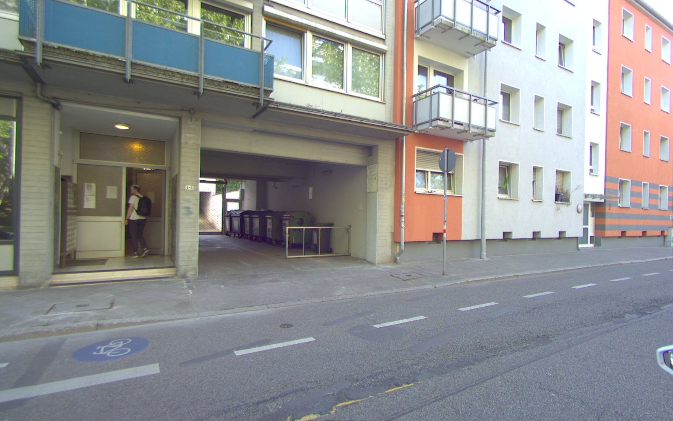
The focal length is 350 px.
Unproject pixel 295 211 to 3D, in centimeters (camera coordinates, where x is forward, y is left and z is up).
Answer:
(1319, 167, 6)

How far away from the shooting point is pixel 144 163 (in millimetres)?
9221

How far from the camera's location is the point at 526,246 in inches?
546

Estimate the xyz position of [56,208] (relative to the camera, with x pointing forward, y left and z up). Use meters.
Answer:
(6.92, 5.66, 0.08)

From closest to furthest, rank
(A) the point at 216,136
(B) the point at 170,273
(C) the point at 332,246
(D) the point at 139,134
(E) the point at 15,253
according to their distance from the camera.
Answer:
(E) the point at 15,253, (B) the point at 170,273, (A) the point at 216,136, (D) the point at 139,134, (C) the point at 332,246

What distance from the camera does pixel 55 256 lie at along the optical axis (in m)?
6.93

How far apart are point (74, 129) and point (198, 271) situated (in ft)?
15.4

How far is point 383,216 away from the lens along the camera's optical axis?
10.2 metres

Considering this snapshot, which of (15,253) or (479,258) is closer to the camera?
(15,253)

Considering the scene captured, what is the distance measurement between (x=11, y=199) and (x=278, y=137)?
5.42 meters

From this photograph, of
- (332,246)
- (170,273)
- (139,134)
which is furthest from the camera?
(332,246)

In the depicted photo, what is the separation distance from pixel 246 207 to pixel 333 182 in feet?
25.0

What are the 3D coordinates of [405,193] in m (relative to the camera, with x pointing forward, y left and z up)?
(10.40, -1.99, 0.56)

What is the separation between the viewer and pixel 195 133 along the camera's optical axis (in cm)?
757

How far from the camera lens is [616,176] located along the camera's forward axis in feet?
57.6

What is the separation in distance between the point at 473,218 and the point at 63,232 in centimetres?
1187

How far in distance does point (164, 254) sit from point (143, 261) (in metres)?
0.81

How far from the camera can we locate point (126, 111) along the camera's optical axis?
23.4ft

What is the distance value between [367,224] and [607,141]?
14.5 meters

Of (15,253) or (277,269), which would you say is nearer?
(15,253)

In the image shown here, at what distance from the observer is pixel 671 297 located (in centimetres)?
676

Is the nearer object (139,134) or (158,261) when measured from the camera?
(158,261)

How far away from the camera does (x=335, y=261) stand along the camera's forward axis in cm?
971
